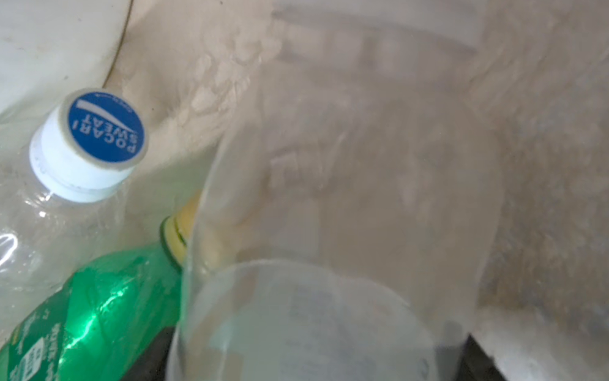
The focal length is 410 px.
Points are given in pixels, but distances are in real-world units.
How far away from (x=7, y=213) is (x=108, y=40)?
70 mm

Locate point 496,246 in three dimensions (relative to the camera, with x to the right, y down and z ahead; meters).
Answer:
(0.049, 0.013, 0.107)

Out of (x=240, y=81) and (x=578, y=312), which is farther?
(x=240, y=81)

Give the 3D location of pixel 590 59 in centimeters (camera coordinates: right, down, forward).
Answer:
(6.3, -2.7, 8.7)

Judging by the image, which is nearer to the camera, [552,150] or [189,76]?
[552,150]

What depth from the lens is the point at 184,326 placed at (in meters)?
0.097

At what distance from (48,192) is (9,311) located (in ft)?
0.222

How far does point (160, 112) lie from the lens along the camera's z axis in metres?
0.166

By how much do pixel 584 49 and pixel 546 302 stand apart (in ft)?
0.185

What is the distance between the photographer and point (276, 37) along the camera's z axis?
0.129 m

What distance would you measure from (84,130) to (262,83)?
56 mm

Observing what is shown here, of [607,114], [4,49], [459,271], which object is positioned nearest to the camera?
[607,114]

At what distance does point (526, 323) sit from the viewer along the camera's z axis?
0.351ft

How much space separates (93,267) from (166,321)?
40 millimetres

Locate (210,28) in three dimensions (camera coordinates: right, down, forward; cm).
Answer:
(-3.4, -5.5, 14.4)

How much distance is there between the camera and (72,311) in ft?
0.456

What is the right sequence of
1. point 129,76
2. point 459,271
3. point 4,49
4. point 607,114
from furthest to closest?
point 129,76 > point 4,49 > point 459,271 > point 607,114

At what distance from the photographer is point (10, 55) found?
0.139 m

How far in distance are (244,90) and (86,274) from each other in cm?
7.9

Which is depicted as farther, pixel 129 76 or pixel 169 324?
pixel 129 76

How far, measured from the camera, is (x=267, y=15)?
12.9 cm

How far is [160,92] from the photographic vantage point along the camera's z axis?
0.164 metres

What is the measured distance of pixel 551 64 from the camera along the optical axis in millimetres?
91
